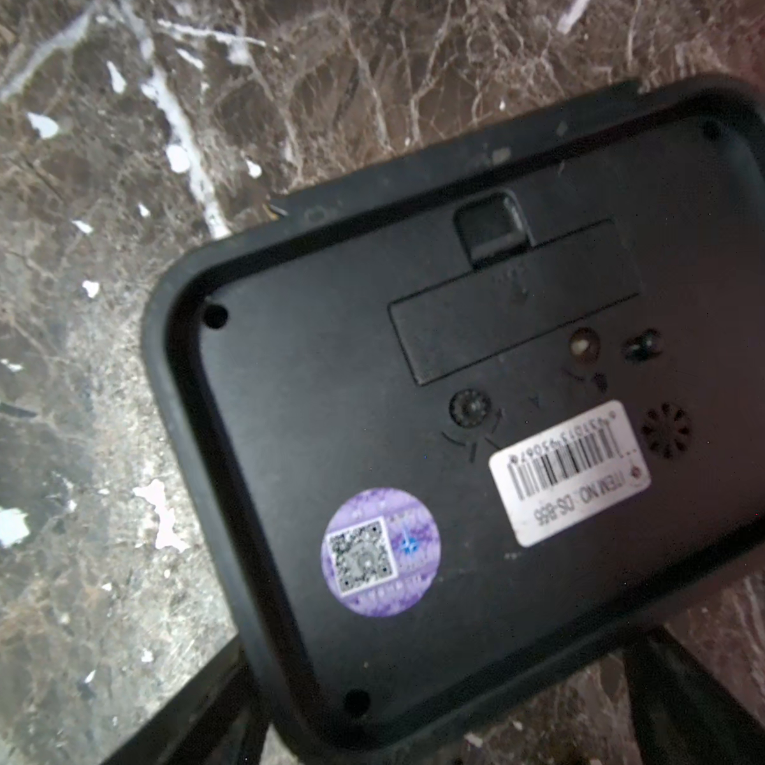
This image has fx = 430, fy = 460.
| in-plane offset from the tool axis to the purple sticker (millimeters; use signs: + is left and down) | [13, -26] |
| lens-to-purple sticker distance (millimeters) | 85 |
